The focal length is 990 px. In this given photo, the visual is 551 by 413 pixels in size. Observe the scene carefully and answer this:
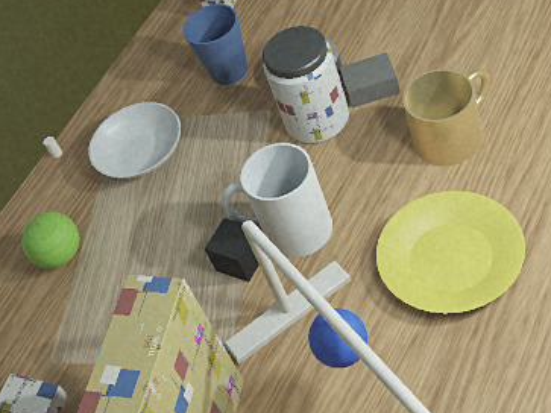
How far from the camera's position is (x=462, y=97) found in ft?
4.02

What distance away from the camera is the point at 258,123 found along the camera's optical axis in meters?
1.34

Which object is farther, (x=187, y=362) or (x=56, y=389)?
(x=56, y=389)

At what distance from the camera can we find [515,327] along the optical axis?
1.07 meters

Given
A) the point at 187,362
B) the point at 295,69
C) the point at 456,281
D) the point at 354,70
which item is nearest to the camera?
the point at 187,362

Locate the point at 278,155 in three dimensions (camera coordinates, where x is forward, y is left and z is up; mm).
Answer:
(1167, -4, 60)

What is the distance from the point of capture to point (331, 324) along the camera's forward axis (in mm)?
917

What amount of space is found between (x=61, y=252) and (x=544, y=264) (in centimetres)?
57.6

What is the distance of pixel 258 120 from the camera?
52.93 inches

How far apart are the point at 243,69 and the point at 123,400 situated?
63.4 centimetres

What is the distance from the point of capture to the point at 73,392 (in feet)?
3.80

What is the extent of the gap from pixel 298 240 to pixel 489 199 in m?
0.22

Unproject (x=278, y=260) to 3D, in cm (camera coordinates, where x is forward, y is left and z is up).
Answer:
(97.2, -0.3, -5.2)

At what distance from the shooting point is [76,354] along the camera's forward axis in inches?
46.79

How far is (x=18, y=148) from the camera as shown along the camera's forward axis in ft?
9.10

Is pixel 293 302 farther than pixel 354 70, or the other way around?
pixel 354 70

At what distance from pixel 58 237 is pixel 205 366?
0.33 meters

